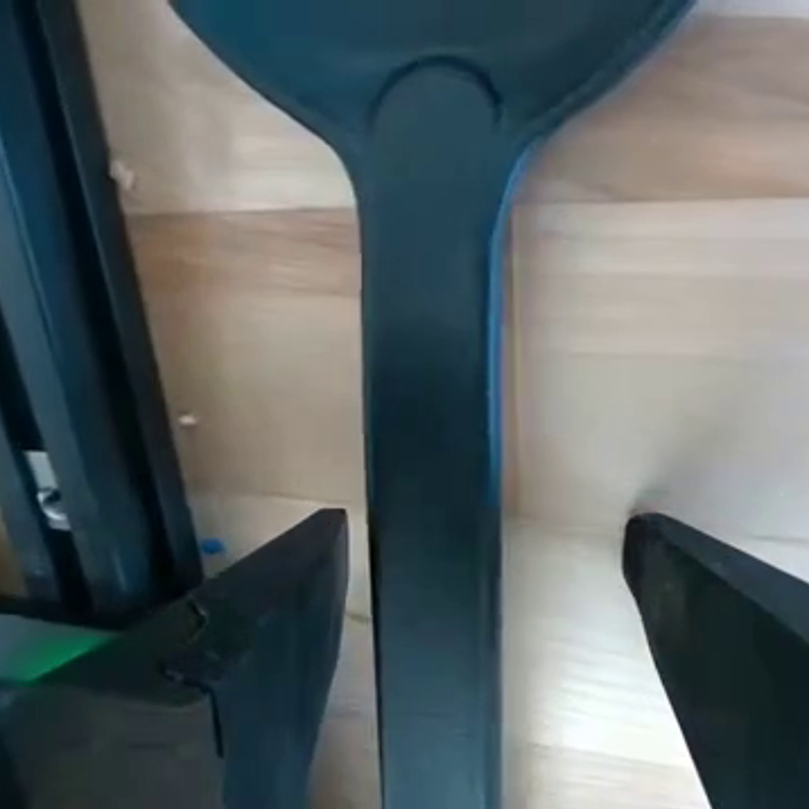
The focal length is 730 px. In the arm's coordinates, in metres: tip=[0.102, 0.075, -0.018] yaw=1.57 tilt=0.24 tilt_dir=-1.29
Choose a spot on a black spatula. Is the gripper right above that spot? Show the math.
Black spatula: pixel (423, 407)
Where the gripper would land: (492, 541)
Error right in the picture ≈ -0.006 m
Error up in the picture ≈ 0.028 m
Picture right, in the arm's axes = (cos(yaw), sin(yaw)) = (cos(1.57), sin(1.57)) = (0.001, 1.000)
Picture up, in the arm's axes = (-sin(yaw), cos(yaw)) = (-1.000, 0.001)
Move = error right · picture right + error up · picture up = -0.006 · (0.001, 1.000) + 0.028 · (-1.000, 0.001) = (-0.028, -0.006) m
Target = tip + move = (0.102, 0.075) + (-0.028, -0.006) = (0.074, 0.069) m
Distance to move = √((-0.028)² + (-0.006)²) = 0.029 m
Lined up (within 0.02 m)? 0.029 ≥ 0.02, so no
